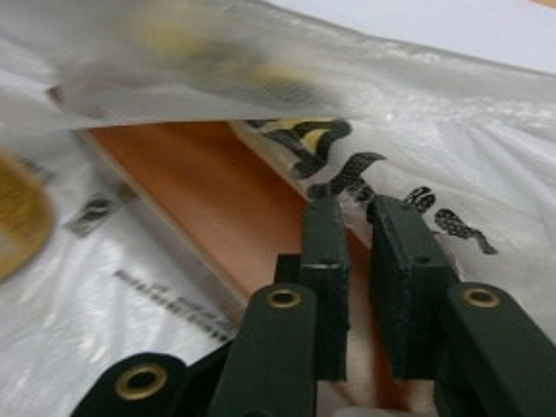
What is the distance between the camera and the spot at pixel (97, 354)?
6.3in
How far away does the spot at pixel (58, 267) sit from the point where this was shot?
7.3in
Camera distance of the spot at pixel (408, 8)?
11.4in
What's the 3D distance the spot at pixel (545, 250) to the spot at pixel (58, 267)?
7.9in
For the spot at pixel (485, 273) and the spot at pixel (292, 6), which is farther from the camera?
the spot at pixel (292, 6)
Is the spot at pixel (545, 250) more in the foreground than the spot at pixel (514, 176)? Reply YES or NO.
YES
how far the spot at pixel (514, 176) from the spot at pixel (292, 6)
7.9in
